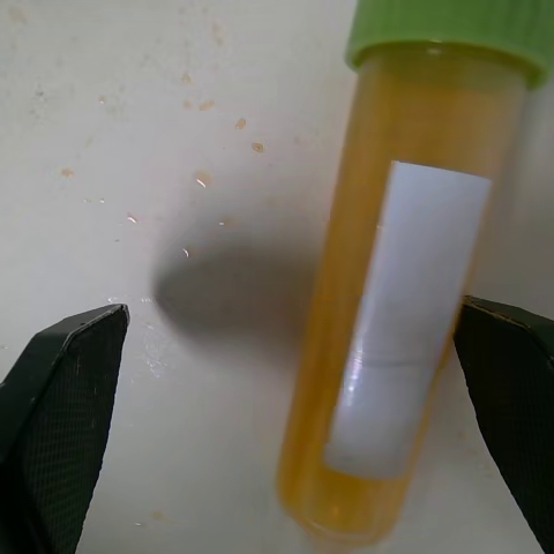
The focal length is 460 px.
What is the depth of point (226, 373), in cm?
11.4
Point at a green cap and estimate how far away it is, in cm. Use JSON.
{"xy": [522, 29], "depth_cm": 6.9}
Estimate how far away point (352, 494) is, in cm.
9.1
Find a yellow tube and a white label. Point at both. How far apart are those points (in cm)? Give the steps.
Yellow tube: at (434, 104), depth: about 7.2 cm
White label: at (432, 212), depth: about 7.4 cm
Difference in the image plane: about 1.7 cm
Depth difference = 7.4 - 7.2 = 0.2 cm
Straight-line distance = sqrt(difference in the image plane^2 + depth difference^2) = sqrt(1.7^2 + 0.2^2) = 1.7 cm
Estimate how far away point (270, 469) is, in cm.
11.6
